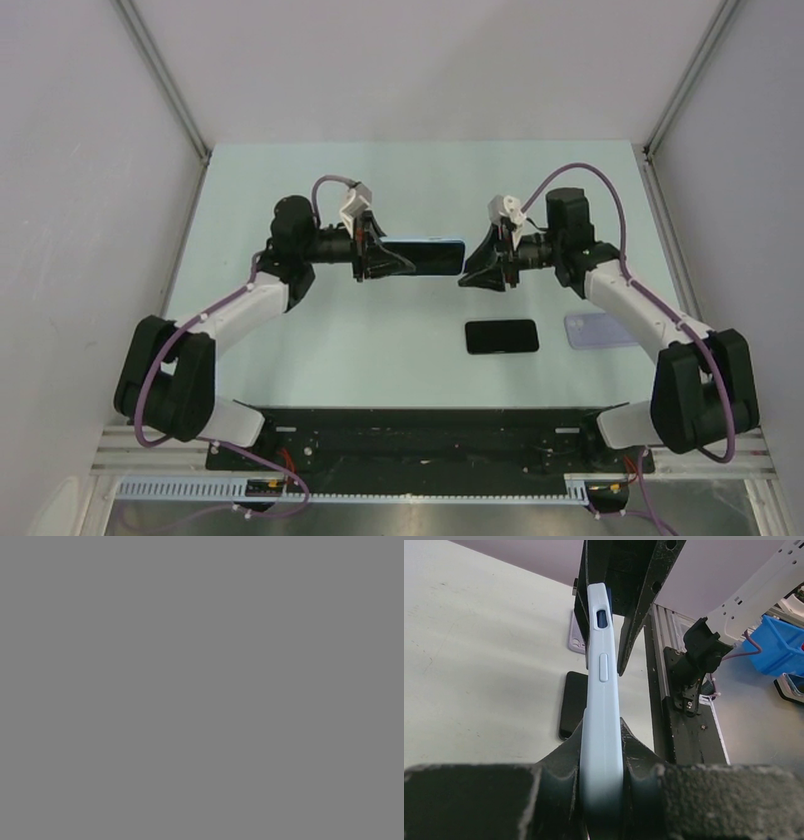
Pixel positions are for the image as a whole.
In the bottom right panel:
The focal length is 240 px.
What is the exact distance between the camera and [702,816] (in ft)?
0.101

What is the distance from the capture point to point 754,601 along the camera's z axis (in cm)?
40.1

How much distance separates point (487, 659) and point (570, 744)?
376 millimetres

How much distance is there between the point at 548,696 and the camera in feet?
1.384

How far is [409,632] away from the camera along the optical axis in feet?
1.302

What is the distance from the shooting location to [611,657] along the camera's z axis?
0.357ft

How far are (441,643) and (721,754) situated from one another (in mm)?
550

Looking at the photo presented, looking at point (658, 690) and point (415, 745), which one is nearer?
point (415, 745)

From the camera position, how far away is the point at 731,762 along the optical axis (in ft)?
1.580

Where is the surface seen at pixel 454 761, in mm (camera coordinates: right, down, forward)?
(-195, 89, 309)

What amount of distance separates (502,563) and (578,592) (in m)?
0.506

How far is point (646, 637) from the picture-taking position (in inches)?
25.61

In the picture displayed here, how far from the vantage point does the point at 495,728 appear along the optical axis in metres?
0.354

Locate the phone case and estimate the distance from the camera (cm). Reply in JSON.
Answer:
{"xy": [599, 665], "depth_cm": 10.6}

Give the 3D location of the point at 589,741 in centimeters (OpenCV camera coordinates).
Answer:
(-0.6, 1.7, 8.4)

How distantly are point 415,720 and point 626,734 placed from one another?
33.0cm

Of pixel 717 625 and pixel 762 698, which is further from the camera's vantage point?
pixel 762 698

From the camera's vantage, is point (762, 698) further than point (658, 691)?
Yes
